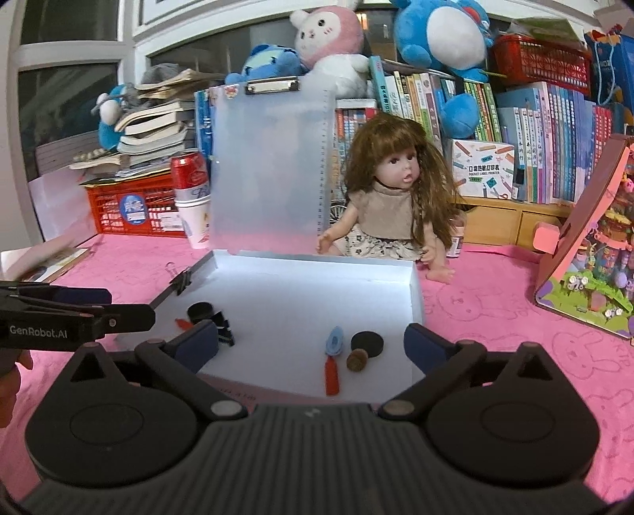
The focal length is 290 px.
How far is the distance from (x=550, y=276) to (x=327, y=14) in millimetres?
598

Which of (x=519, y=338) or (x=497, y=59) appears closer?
(x=519, y=338)

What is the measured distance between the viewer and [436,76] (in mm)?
427

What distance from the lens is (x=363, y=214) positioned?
1.455 feet

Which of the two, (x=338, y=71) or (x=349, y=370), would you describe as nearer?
(x=349, y=370)

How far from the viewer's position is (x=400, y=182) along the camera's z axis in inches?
15.12

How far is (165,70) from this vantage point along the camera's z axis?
568 millimetres

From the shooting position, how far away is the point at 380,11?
1.621ft

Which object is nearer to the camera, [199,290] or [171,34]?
[199,290]

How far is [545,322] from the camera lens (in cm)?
27.5

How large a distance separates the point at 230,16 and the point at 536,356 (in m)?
0.863

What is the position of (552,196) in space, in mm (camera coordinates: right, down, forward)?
(448, -105, 415)

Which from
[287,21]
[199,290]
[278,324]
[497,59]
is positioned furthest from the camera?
[287,21]

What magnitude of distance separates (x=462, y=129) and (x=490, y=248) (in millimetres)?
205

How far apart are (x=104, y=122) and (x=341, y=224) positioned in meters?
0.610

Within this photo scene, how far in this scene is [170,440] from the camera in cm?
4.2

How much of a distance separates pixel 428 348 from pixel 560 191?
0.548 meters

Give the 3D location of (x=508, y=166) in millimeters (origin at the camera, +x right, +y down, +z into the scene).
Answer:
(329, -145, 404)

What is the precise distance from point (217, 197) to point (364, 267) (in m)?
0.291

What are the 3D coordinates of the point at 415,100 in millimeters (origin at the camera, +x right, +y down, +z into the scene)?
(182, -273, 456)

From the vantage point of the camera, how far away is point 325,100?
43.5 cm

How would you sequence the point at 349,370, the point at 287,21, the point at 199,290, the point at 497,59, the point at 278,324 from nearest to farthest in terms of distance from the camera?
the point at 349,370 → the point at 278,324 → the point at 199,290 → the point at 497,59 → the point at 287,21

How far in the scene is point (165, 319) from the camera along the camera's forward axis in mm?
318
